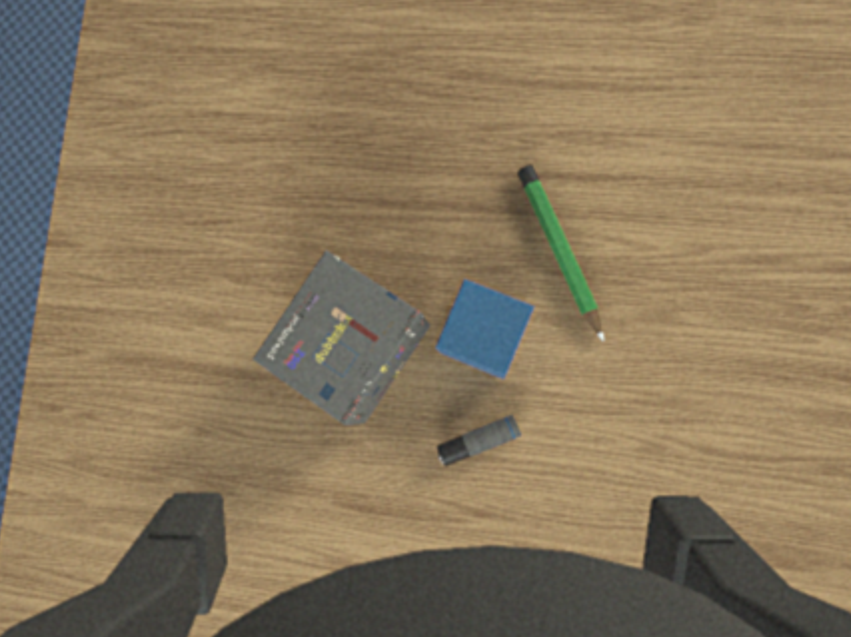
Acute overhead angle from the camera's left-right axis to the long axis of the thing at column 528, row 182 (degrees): 68°
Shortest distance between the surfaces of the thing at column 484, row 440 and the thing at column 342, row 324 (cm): 4 cm
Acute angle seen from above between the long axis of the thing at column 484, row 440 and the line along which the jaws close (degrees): 23°
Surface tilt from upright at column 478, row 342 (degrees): 90°
